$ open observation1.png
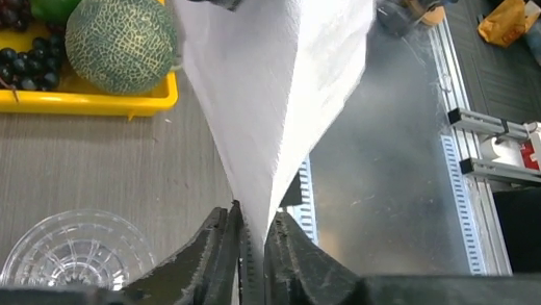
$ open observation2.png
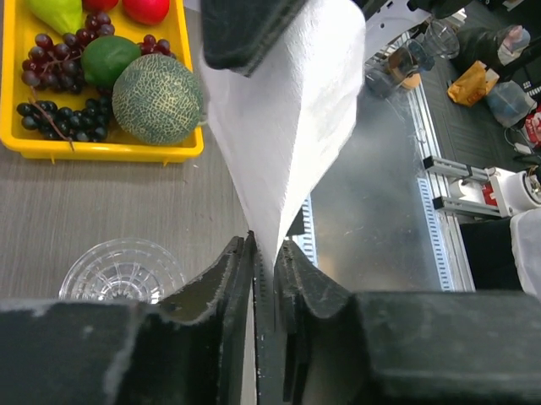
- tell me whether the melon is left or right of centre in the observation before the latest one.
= left
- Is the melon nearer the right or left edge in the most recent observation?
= left
